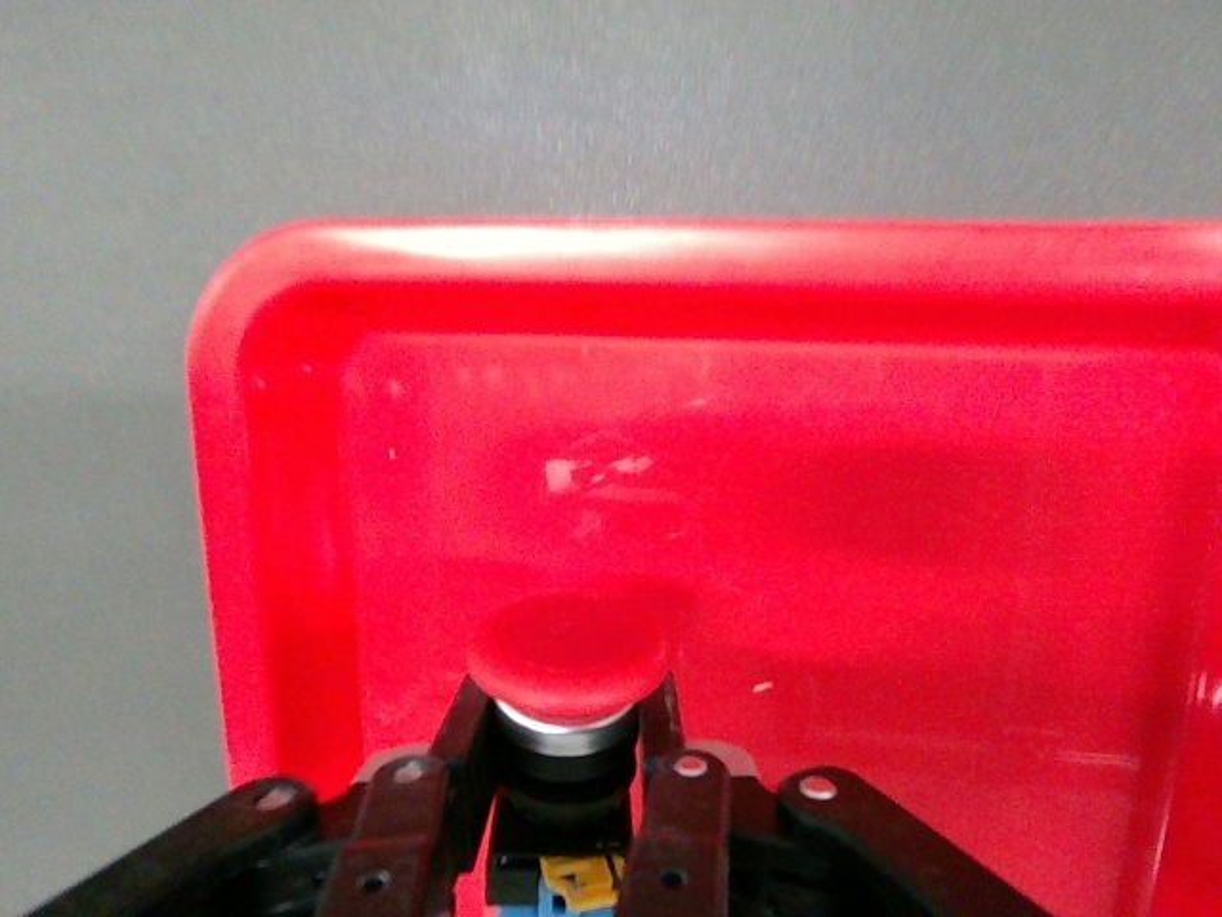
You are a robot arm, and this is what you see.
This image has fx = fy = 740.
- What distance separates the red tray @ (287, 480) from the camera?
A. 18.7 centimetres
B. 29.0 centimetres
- A.
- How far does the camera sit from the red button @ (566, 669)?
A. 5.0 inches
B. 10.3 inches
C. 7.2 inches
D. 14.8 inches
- A.
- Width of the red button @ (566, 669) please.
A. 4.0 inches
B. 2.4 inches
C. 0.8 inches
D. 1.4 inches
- D.
